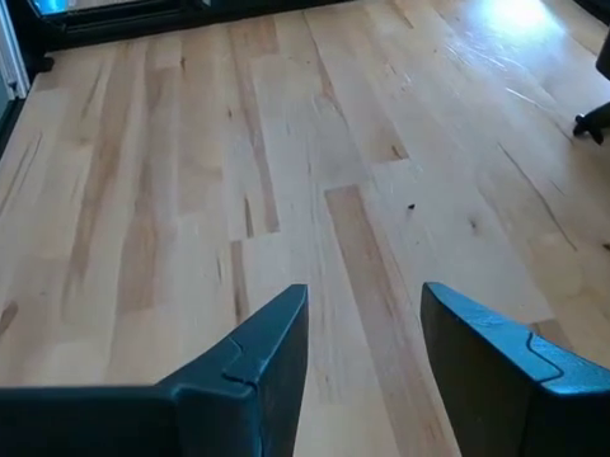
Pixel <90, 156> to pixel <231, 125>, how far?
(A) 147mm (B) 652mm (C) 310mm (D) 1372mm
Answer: (A) 147mm
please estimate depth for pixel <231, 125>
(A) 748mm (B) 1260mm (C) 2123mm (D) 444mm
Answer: (D) 444mm
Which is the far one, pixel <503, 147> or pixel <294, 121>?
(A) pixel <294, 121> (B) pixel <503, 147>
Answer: (A) pixel <294, 121>
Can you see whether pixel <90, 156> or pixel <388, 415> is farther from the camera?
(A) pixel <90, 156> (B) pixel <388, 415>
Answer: (A) pixel <90, 156>
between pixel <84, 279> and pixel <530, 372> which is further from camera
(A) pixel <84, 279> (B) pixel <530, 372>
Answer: (A) pixel <84, 279>
